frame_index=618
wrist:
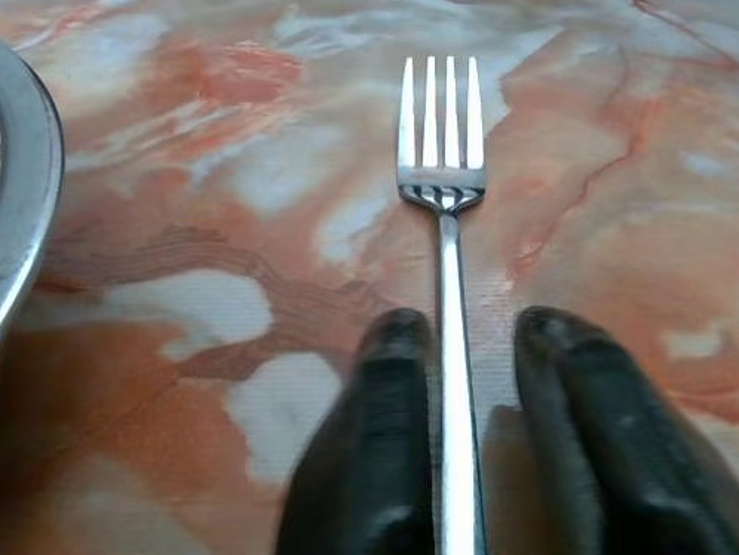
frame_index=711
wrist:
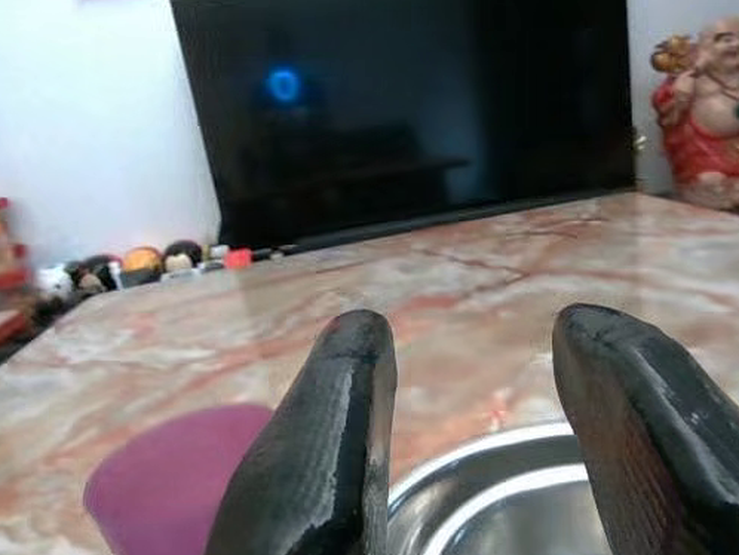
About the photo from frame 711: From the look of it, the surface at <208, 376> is 21.1 in from the camera.
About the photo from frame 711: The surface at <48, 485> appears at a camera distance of 15.9 in.
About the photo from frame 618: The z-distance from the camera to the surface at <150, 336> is 5.0 in.
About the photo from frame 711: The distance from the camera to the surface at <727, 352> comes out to 15.6 in.
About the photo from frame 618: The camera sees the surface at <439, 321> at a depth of 4.9 in.
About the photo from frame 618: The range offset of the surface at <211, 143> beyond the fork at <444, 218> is 1.1 in.
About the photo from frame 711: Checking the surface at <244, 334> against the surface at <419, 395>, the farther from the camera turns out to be the surface at <244, 334>.
